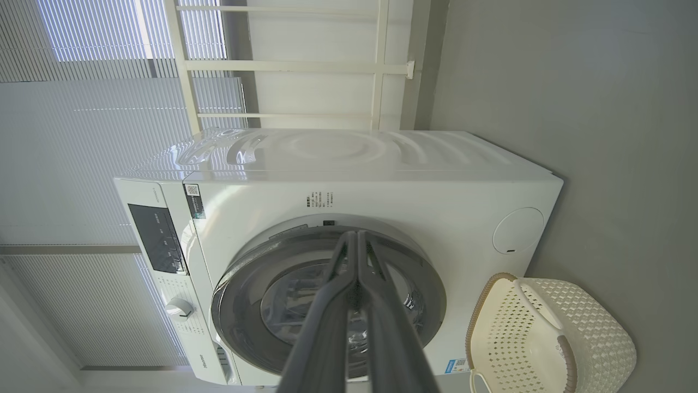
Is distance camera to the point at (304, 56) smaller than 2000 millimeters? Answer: Yes.
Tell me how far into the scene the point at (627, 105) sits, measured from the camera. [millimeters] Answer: The camera is 357 millimeters from the point at (627, 105).
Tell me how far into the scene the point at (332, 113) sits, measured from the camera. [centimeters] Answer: 109.7 centimeters, roughly.
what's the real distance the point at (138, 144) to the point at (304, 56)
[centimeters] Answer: Roughly 85.5 centimeters in a straight line.
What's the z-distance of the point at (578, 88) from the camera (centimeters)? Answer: Somewhere near 43.6 centimeters.
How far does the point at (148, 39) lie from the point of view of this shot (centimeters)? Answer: Approximately 103.3 centimeters.
